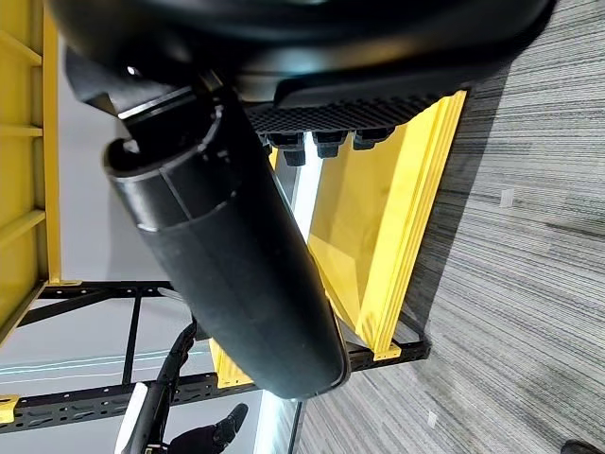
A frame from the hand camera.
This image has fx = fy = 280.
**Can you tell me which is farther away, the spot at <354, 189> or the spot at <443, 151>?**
spot at <354, 189>

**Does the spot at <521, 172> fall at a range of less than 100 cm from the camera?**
Yep.

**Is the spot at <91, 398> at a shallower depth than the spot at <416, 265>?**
Yep.

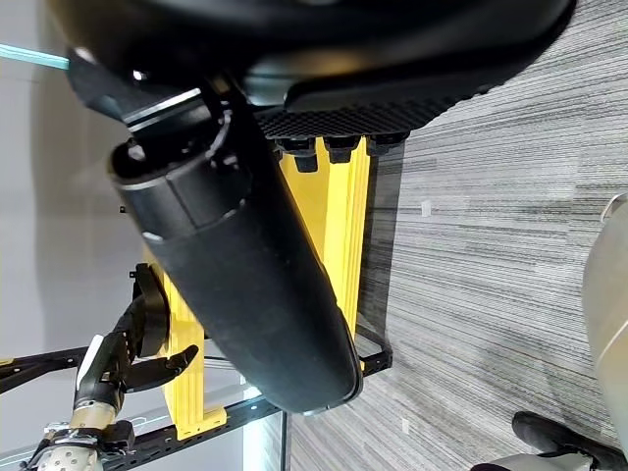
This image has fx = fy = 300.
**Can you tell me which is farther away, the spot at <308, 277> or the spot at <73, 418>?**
spot at <73, 418>

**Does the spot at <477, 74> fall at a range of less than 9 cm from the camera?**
Yep.

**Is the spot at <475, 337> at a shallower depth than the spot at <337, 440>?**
Yep.

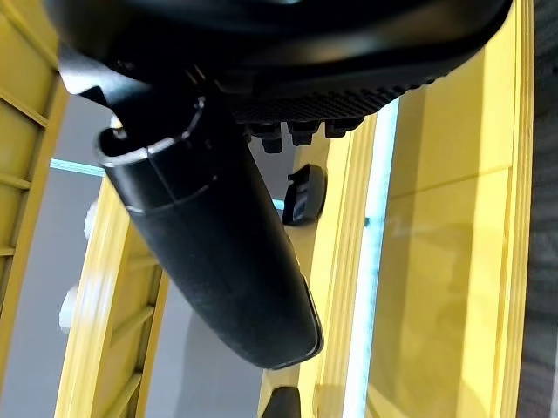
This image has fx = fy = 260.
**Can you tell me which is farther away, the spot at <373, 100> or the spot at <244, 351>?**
spot at <244, 351>

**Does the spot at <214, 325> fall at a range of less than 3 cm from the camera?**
Nope.

